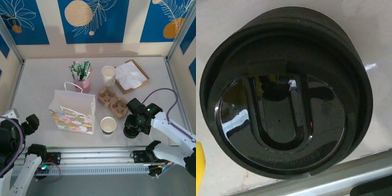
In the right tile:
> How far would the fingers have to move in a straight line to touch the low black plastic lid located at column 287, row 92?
1.1 inches
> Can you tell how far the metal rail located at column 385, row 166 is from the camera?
7.4 inches
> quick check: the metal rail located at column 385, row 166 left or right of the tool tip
right
